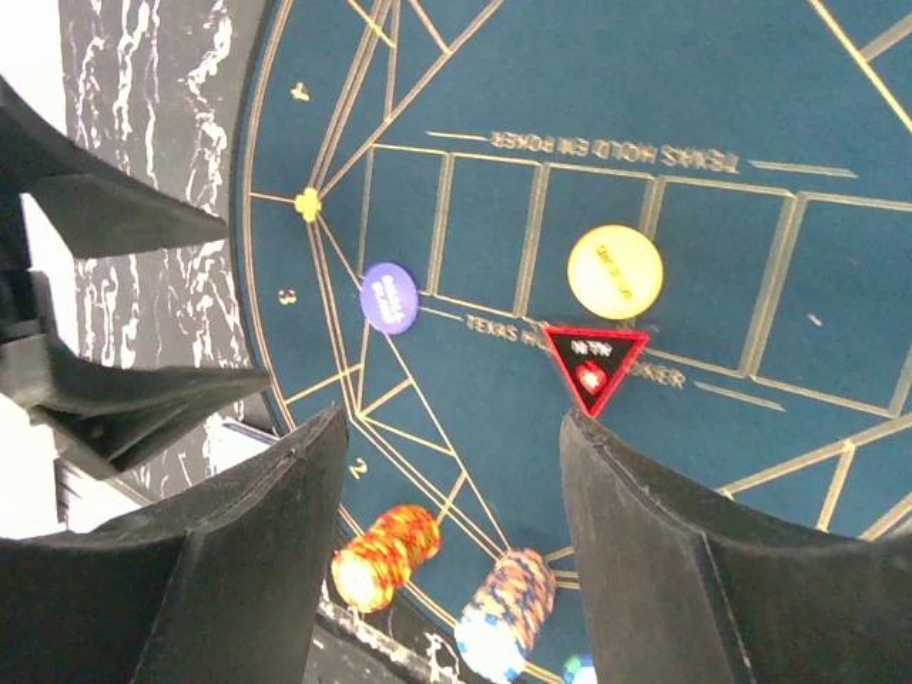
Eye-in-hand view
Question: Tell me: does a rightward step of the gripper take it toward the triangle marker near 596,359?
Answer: yes

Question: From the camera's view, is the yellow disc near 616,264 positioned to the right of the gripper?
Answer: yes

